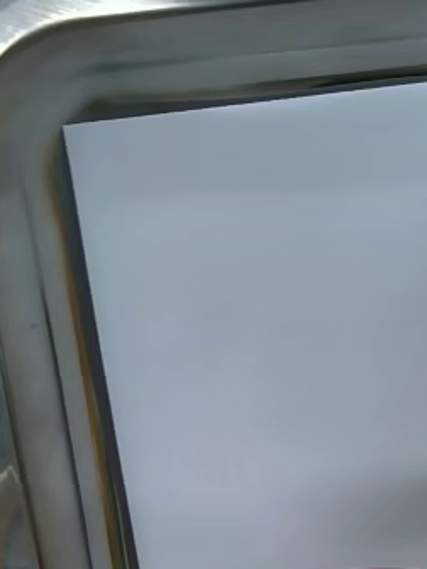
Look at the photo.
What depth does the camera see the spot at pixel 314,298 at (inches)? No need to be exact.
7 in.
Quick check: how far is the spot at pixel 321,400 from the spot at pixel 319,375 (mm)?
7 mm.
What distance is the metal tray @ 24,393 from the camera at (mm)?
151 mm.
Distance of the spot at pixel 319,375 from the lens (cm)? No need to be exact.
17 cm.
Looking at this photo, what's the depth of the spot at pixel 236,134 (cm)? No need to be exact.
16 cm.
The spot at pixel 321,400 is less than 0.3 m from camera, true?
Yes.
